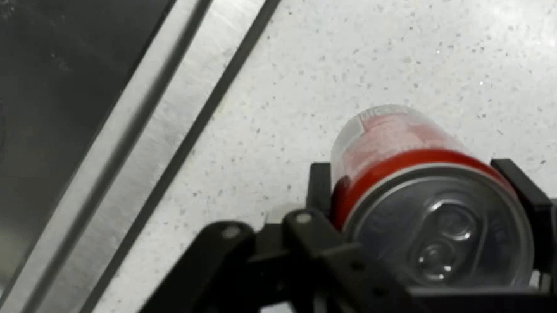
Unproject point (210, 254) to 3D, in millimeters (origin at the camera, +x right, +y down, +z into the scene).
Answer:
(-15, 23, 110)

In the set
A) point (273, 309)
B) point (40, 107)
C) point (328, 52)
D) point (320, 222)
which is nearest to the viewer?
point (320, 222)

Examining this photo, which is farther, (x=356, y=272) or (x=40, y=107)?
(x=40, y=107)

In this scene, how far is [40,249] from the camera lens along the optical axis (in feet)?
0.943

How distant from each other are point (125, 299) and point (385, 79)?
7.93 inches

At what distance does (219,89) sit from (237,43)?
0.027 m

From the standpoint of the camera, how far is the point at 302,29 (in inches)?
10.00

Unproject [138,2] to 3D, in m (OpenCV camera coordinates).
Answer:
(-0.115, -0.128, 0.394)

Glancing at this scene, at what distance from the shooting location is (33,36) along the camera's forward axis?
41.9cm

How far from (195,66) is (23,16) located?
24.9 cm

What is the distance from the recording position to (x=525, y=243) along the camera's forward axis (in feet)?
0.428

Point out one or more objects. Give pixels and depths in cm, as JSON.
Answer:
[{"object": "sink", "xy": [170, 110], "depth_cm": 25.9}, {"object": "can", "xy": [442, 223], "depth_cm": 13.3}]

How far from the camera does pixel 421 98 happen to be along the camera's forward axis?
0.254 m

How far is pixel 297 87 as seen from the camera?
260 millimetres

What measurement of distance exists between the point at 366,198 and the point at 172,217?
170mm

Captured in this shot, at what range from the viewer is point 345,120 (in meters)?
0.260

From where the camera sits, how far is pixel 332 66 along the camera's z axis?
0.256m
